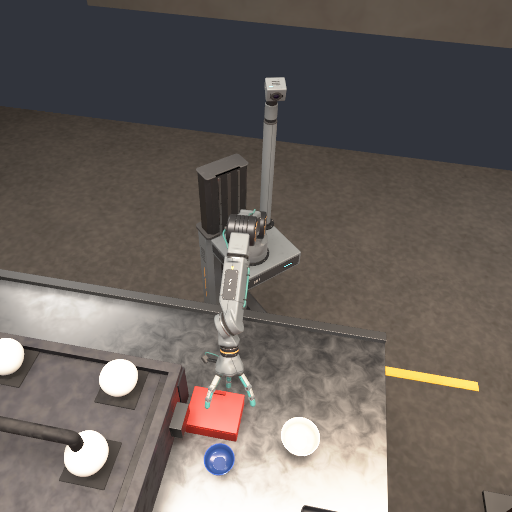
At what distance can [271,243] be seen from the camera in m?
2.079

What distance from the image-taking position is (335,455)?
5.050 feet

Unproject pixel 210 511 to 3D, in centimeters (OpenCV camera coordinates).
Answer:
(-14.1, 79.0, 141.1)

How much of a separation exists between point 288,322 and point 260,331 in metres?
0.121

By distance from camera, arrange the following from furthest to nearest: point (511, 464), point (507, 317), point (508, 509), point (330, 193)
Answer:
point (330, 193) > point (507, 317) > point (511, 464) > point (508, 509)

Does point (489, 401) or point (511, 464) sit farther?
point (489, 401)

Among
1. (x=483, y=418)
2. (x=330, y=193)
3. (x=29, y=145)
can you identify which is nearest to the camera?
(x=483, y=418)

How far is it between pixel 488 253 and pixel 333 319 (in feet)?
4.610

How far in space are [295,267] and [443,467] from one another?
1.536m

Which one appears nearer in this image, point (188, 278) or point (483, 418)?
point (483, 418)

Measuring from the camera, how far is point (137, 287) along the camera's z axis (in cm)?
312.1

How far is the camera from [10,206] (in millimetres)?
3647

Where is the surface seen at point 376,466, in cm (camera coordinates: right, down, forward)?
(40.1, 70.0, 151.9)

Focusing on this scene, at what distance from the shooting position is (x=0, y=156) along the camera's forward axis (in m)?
4.103

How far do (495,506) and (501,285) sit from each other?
154.4cm

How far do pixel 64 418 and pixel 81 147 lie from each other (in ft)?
11.112

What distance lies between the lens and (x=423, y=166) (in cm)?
420.7

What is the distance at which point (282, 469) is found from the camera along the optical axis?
4.931 ft

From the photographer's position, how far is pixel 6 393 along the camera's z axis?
143.6 cm

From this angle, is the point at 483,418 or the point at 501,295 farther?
the point at 501,295

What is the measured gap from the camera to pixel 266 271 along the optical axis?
197.6 centimetres

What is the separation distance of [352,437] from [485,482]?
123.1cm

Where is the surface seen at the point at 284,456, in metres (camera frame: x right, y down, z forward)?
(0.096, 0.673, 1.532)
